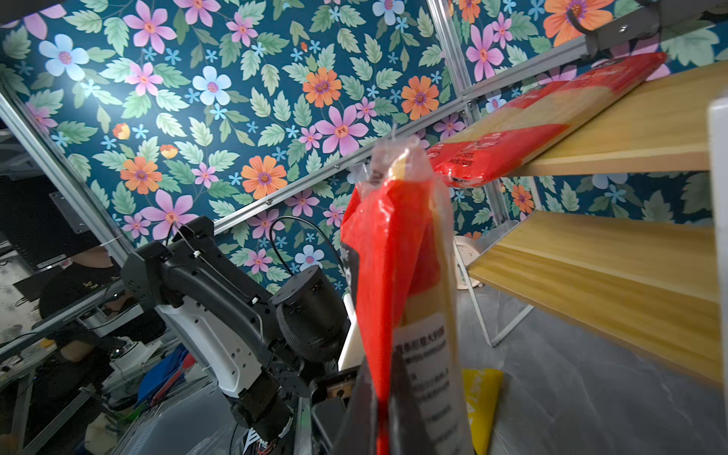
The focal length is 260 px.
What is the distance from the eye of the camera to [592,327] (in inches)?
10.46

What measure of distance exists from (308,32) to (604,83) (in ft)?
2.199

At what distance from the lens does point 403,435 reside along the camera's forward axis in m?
0.060

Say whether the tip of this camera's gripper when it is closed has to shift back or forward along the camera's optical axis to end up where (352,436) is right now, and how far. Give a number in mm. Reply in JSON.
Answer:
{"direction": "back", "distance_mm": 34}

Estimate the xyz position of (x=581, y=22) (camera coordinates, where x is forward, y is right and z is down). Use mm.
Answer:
(423, 333, -308)

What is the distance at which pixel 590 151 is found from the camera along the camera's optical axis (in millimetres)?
207

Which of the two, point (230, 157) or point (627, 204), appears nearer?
point (627, 204)

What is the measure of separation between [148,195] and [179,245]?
0.494m

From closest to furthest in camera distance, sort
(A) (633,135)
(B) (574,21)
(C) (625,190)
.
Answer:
(A) (633,135), (B) (574,21), (C) (625,190)

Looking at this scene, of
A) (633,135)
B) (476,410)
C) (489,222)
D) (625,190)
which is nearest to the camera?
(633,135)

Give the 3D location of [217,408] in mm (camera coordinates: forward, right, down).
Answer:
(656, -422, 457)

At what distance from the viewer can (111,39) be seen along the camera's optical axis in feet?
1.931

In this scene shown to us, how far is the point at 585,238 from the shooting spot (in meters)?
0.376

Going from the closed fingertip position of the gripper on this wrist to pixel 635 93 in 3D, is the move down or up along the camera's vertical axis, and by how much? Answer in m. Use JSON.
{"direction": "up", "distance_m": 0.180}

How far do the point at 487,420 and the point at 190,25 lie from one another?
972 millimetres

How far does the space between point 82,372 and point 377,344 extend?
1.911 meters

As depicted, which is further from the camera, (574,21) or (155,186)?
(155,186)

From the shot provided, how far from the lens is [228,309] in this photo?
0.312 m

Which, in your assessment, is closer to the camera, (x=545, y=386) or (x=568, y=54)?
(x=545, y=386)

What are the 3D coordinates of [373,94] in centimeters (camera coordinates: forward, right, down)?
(73.6, -2.0, -33.9)

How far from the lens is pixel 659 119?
0.658 feet

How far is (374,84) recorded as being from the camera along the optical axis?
731 mm

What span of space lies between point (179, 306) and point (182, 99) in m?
0.524

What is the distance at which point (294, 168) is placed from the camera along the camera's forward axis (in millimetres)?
731

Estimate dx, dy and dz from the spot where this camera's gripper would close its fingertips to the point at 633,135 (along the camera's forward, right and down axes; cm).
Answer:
(10.3, 19.8, -11.2)

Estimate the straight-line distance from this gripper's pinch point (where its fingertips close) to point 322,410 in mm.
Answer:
107

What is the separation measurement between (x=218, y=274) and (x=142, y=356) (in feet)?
3.948
